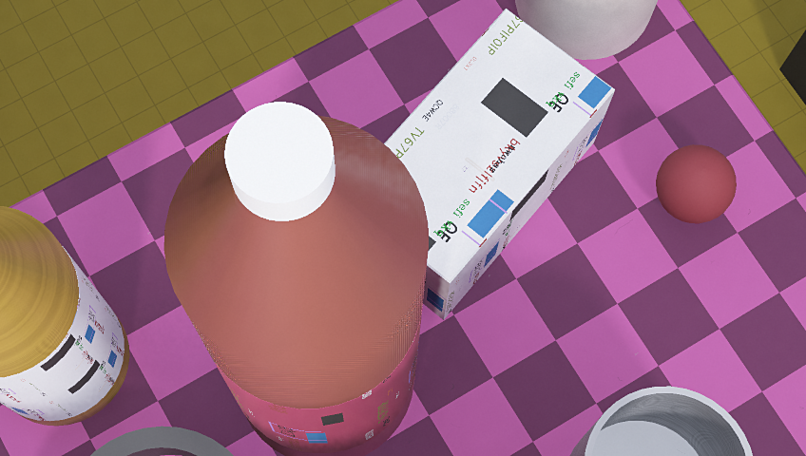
Between the ball at pixel (696,183) and the bottle at pixel (304,276), which is at greater depth? Tell me briefly.
=> It would be the ball.
Depth to the box at pixel (494,148), please. (in mm) Tell me briefly.
=> Roughly 633mm.
I'd like the distance from the camera to the spot at (585,273). (in mm) Tell me briefly.
=> Its depth is about 689mm.
Is the spot at (55,116) or is the spot at (639,415) the farther one from the camera? Tell me briefly.
=> The farther one is the spot at (55,116).
Tell me: the spot at (324,180) or the spot at (179,169), which is nearer the camera? Tell me briefly.
=> I'd say the spot at (324,180).
Where along the depth axis is the spot at (123,409), counting from the camera? (in mm) Tell me briefly.
=> Looks like 665mm.
